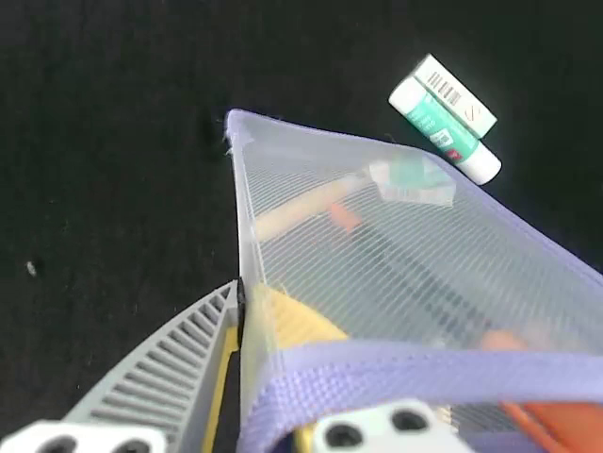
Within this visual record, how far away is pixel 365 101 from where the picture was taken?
0.879 ft

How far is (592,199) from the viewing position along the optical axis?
0.962ft

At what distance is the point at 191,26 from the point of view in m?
0.251

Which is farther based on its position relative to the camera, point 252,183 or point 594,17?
point 594,17

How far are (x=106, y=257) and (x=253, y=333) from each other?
198 millimetres

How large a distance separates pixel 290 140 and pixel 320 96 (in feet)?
0.218

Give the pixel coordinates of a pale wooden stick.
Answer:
(301, 210)

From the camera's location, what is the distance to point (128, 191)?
0.842 ft

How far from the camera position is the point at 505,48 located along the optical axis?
276 mm

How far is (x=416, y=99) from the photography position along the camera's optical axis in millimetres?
281

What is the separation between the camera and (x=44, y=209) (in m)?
0.253

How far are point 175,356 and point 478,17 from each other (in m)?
0.281

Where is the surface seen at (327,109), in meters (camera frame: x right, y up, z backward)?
(0.022, 0.069, -0.266)

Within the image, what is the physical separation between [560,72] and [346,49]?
14.3cm

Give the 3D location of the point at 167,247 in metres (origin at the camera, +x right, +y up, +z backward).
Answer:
(-0.076, -0.016, -0.264)

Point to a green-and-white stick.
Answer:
(443, 117)

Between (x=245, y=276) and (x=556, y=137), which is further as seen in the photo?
(x=556, y=137)

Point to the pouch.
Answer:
[377,256]

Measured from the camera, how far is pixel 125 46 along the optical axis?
248mm

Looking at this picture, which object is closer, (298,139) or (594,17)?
(298,139)
